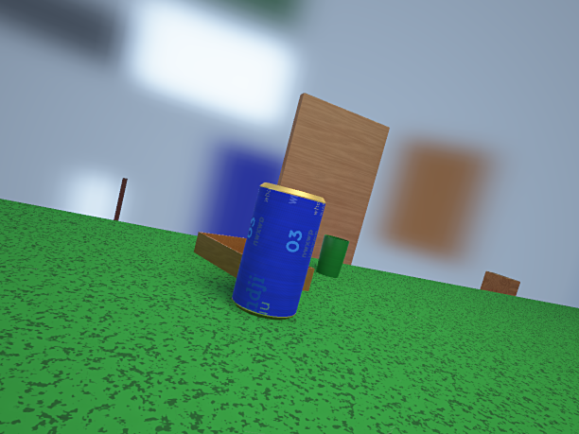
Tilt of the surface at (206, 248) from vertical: 0 degrees
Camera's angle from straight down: 87 degrees
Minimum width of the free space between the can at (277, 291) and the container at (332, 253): 23.1 centimeters
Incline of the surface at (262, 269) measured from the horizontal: 90 degrees
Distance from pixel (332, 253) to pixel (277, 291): 29.2 centimeters
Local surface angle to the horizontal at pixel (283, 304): 90 degrees
